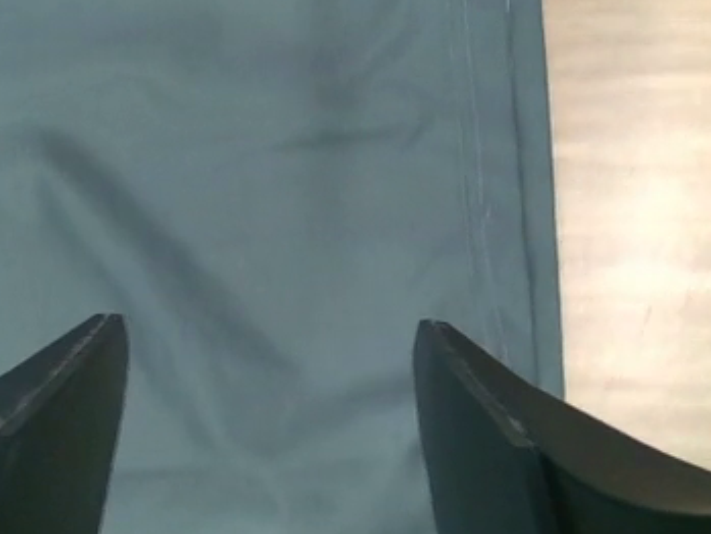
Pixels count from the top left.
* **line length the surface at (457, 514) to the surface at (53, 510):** 5.5 cm.
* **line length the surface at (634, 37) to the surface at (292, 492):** 22.3 cm.
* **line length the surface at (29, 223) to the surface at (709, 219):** 26.4 cm.
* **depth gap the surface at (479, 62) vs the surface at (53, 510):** 19.3 cm.
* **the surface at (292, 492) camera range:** 34.2 cm.
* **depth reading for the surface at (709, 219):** 29.9 cm.
